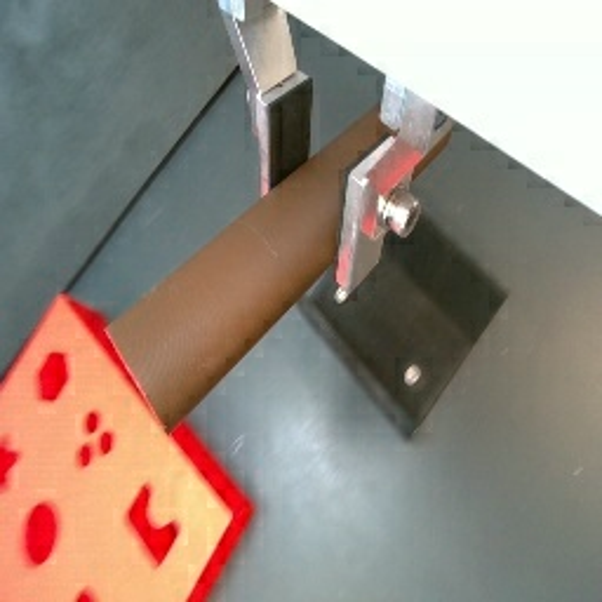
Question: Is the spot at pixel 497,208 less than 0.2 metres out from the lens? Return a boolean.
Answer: false

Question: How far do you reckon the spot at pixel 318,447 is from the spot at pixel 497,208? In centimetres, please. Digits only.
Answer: 21

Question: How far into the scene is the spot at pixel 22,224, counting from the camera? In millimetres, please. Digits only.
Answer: 370

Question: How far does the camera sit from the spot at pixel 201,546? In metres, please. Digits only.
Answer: 0.26

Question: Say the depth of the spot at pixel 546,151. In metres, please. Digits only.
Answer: 0.06

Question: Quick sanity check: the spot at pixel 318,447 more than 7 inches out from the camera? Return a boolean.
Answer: true

